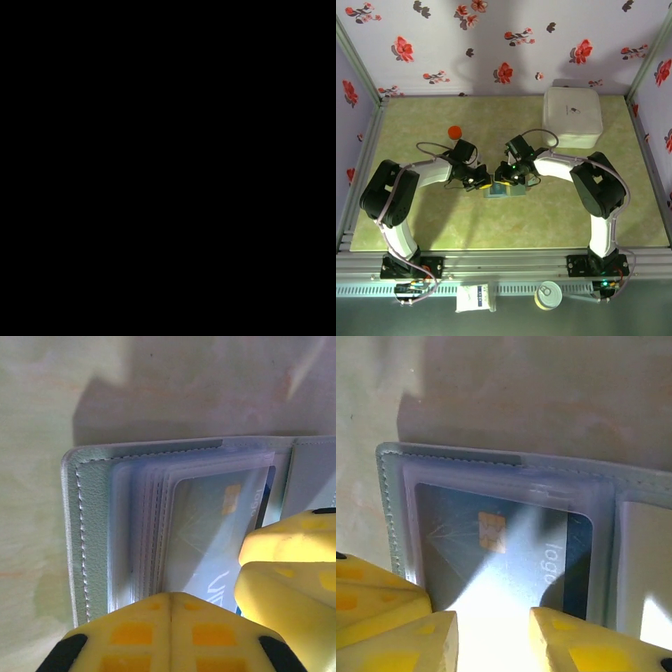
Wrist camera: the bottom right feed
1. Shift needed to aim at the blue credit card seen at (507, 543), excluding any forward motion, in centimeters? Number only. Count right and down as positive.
0.4, -2.1
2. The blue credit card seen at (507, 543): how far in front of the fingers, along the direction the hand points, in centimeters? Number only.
0.8
